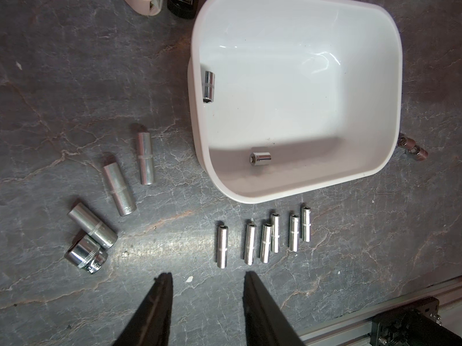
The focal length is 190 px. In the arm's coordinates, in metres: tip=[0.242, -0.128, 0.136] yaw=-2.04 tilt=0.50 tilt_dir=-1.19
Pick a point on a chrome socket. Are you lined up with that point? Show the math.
Chrome socket: at (83, 216)
Where the gripper would land: (168, 209)
Error right in the picture ≈ -0.079 m
Error up in the picture ≈ 0.005 m (measured in the arm's xy plane; from this camera angle, the point appears below the landing spot)
Picture right, in the arm's axes = (cos(yaw), sin(yaw)) = (cos(-2.04), sin(-2.04)) = (-0.452, -0.892)
Picture up, in the arm's axes = (-sin(yaw), cos(yaw)) = (0.892, -0.452)
Move = error right · picture right + error up · picture up = -0.079 · (-0.452, -0.892) + 0.005 · (0.892, -0.452) = (0.040, 0.068) m
Target = tip + move = (0.242, -0.128) + (0.040, 0.068) = (0.282, -0.060) m
Distance to move = √(0.040² + 0.068²) = 0.079 m
Lined up (within 0.02 m)? 0.079 ≥ 0.02, so no
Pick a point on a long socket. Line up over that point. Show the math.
Long socket: at (121, 193)
Where the gripper would land: (168, 209)
Error right in the picture ≈ -0.045 m
Error up in the picture ≈ 0.023 m
Picture right, in the arm's axes = (cos(yaw), sin(yaw)) = (cos(-2.04), sin(-2.04)) = (-0.452, -0.892)
Picture up, in the arm's axes = (-sin(yaw), cos(yaw)) = (0.892, -0.452)
Move = error right · picture right + error up · picture up = -0.045 · (-0.452, -0.892) + 0.023 · (0.892, -0.452) = (0.041, 0.030) m
Target = tip + move = (0.242, -0.128) + (0.041, 0.030) = (0.283, -0.098) m
Distance to move = √(0.041² + 0.030²) = 0.051 m
Lined up already (within 0.02 m)? 0.051 ≥ 0.02, so no
